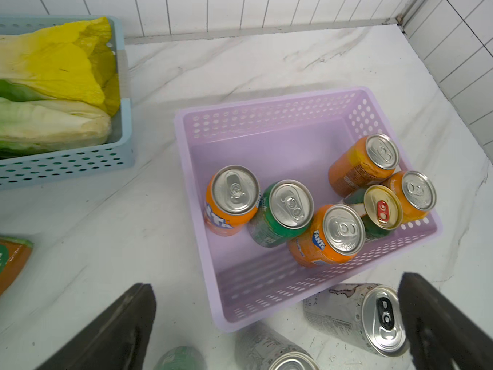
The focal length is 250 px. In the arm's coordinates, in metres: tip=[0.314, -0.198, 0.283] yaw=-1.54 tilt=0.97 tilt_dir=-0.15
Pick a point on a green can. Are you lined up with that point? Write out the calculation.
Green can: pixel (280, 221)
Spot straight below the gripper: (217, 290)
Error right in the picture ≈ 0.059 m
Error up in the picture ≈ 0.061 m
Picture right, in the arm's axes = (cos(yaw), sin(yaw)) = (cos(-1.54), sin(-1.54)) = (0.031, -1.000)
Picture up, in the arm's axes = (-sin(yaw), cos(yaw)) = (1.000, 0.031)
Move = error right × picture right + error up × picture up = 0.059 × (0.031, -1.000) + 0.061 × (1.000, 0.031) = (0.063, -0.057) m
Goal = tip + move = (0.314, -0.198) + (0.063, -0.057) = (0.377, -0.255) m
Length of the move = √(0.063² + (-0.057)²) = 0.085 m
Lined up (within 0.02 m)? 0.085 ≥ 0.02, so no
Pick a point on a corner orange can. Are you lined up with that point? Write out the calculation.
Corner orange can: pixel (232, 188)
Spot straight below the gripper: (217, 290)
Error right in the picture ≈ 0.005 m
Error up in the picture ≈ 0.091 m
Picture right, in the arm's axes = (cos(yaw), sin(yaw)) = (cos(-1.54), sin(-1.54)) = (0.031, -1.000)
Picture up, in the arm's axes = (-sin(yaw), cos(yaw)) = (1.000, 0.031)
Move = error right × picture right + error up × picture up = 0.005 × (0.031, -1.000) + 0.091 × (1.000, 0.031) = (0.091, -0.002) m
Goal = tip + move = (0.314, -0.198) + (0.091, -0.002) = (0.405, -0.200) m
Length of the move = √(0.091² + (-0.002)²) = 0.091 m
Lined up (within 0.02 m)? 0.091 ≥ 0.02, so no
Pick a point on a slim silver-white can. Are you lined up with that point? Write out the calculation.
Slim silver-white can: pixel (353, 311)
Spot straight below the gripper: (217, 290)
Error right in the picture ≈ 0.121 m
Error up in the picture ≈ -0.017 m
Picture right, in the arm's axes = (cos(yaw), sin(yaw)) = (cos(-1.54), sin(-1.54)) = (0.031, -1.000)
Picture up, in the arm's axes = (-sin(yaw), cos(yaw)) = (1.000, 0.031)
Move = error right × picture right + error up × picture up = 0.121 × (0.031, -1.000) + (-0.017) × (1.000, 0.031) = (-0.013, -0.122) m
Goal = tip + move = (0.314, -0.198) + (-0.013, -0.122) = (0.301, -0.320) m
Length of the move = √((-0.013)² + (-0.122)²) = 0.123 m
Lined up (within 0.02 m)? 0.123 ≥ 0.02, so no
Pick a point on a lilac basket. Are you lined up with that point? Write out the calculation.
Lilac basket: pixel (287, 135)
Spot straight below the gripper: (217, 290)
Error right in the picture ≈ 0.113 m
Error up in the picture ≈ 0.231 m
Picture right, in the arm's axes = (cos(yaw), sin(yaw)) = (cos(-1.54), sin(-1.54)) = (0.031, -1.000)
Picture up, in the arm's axes = (-sin(yaw), cos(yaw)) = (1.000, 0.031)
Move = error right × picture right + error up × picture up = 0.113 × (0.031, -1.000) + 0.231 × (1.000, 0.031) = (0.235, -0.106) m
Goal = tip + move = (0.314, -0.198) + (0.235, -0.106) = (0.549, -0.304) m
Length of the move = √(0.235² + (-0.106)²) = 0.258 m
Lined up (within 0.02 m)? 0.258 ≥ 0.02, so no
